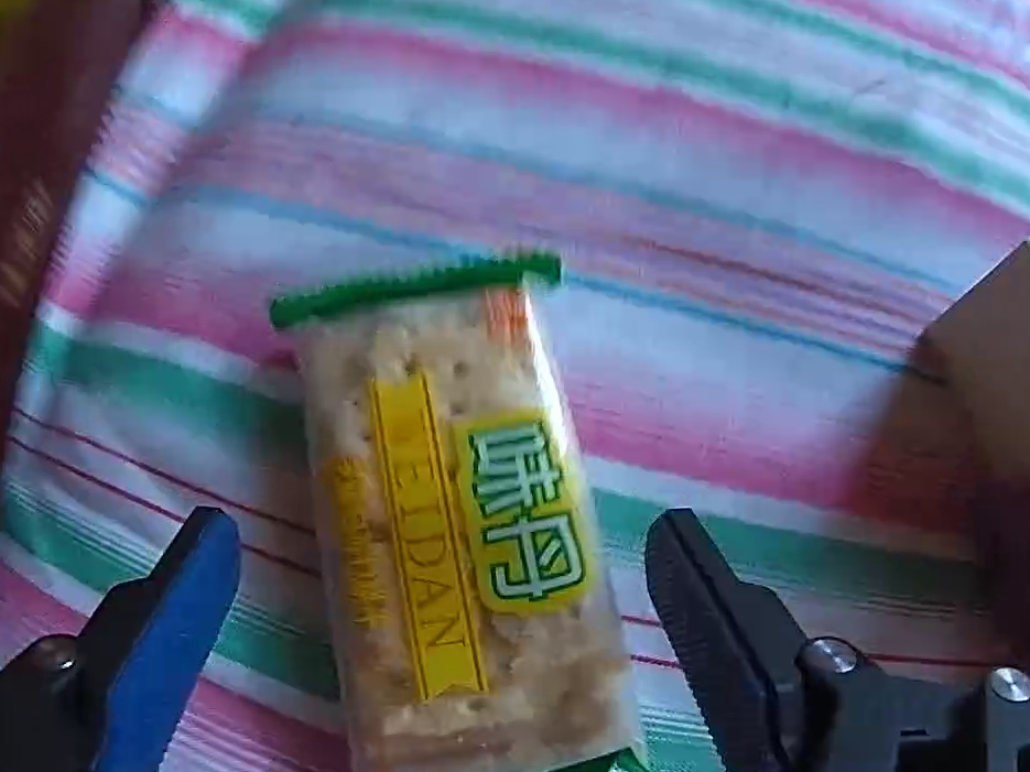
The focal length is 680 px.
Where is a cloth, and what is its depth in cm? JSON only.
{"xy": [778, 121], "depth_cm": 17.5}
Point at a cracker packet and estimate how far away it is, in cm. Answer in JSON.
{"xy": [466, 584], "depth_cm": 11.1}
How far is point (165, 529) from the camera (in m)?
0.14
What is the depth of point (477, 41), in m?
0.19
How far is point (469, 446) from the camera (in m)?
0.12
